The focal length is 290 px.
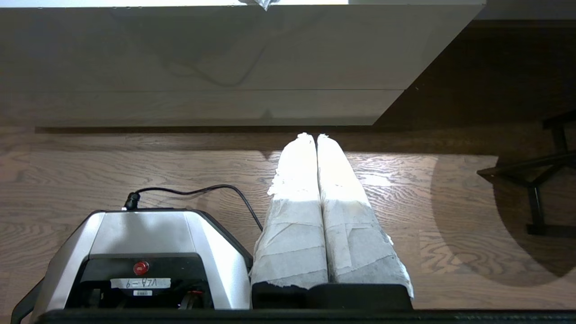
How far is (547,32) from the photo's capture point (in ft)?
3.167

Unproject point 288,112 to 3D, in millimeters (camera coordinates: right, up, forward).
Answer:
(1, 123, 726)

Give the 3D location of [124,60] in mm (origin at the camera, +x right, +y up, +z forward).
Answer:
(-267, 167, 472)

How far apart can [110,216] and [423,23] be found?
70.0 cm

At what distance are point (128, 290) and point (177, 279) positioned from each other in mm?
112

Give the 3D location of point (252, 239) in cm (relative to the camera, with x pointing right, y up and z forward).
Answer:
(-10.6, -23.3, 86.8)

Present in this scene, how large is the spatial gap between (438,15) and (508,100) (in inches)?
30.30

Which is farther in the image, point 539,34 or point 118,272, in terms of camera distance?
point 539,34

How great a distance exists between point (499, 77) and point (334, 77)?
746 mm

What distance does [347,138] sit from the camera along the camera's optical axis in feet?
3.009

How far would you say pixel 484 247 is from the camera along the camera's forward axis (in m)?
0.852

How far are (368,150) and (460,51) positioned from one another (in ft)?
1.537

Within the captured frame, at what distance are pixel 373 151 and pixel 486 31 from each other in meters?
0.580

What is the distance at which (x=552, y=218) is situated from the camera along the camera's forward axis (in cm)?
88.8

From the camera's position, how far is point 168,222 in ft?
2.073

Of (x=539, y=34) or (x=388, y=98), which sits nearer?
(x=388, y=98)

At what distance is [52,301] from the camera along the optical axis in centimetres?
61.1

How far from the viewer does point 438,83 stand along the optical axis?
0.942m

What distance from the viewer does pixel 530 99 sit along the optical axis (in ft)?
3.039

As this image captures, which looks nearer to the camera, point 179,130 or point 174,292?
point 174,292

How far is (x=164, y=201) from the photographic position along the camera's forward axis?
89.8 cm
